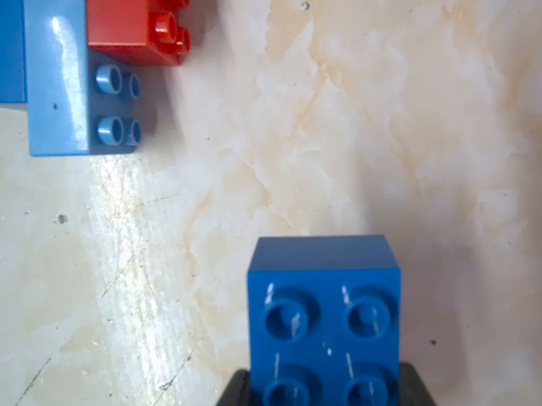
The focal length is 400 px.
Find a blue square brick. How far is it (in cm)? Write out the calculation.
Position in the image: (325, 285)
Edge pixels: (250, 363), (399, 361)
Apparent size = √((399 − 250)² + (363 − 361)²) = 149 px
Physical size ≈ 3.2 cm
Depth = focal length × physical size ÷ apparent size = 400 × 3.2 ÷ 149 = 8.6 cm
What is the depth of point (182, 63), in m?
0.16
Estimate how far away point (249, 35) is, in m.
0.16
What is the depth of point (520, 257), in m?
0.17
